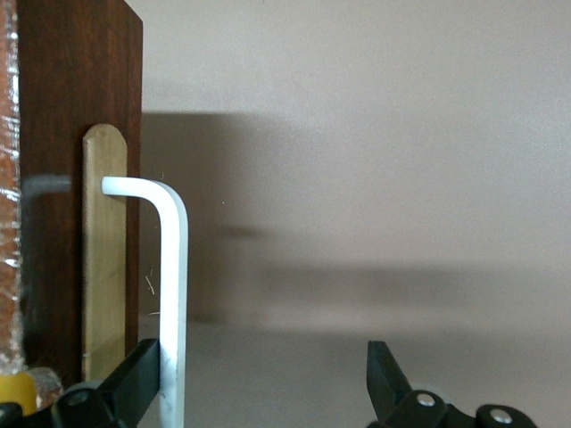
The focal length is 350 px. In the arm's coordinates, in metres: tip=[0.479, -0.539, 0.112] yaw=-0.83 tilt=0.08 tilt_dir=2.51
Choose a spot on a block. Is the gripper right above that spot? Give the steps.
Block: at (16, 393)
Where the gripper would land: (287, 277)
Offset right in the picture ≈ -0.082 m
Offset up in the picture ≈ 0.006 m (measured parallel to the ground, though from here the point appears below the landing spot)
Picture right, in the arm's axes = (cos(yaw), sin(yaw)) = (cos(-0.83), sin(-0.83)) = (0.675, -0.738)
Picture up, in the arm's axes = (-sin(yaw), cos(yaw)) = (0.738, 0.675)
Move = offset right × picture right + offset up × picture up = -0.082 × (0.675, -0.738) + 0.006 × (0.738, 0.675) = (-0.051, 0.065) m
Goal = tip + move = (0.479, -0.539) + (-0.051, 0.065) = (0.428, -0.474) m
Length of the move = √((-0.051)² + 0.065²) = 0.083 m
Lined up (within 0.02 m)? 0.083 ≥ 0.02, so no
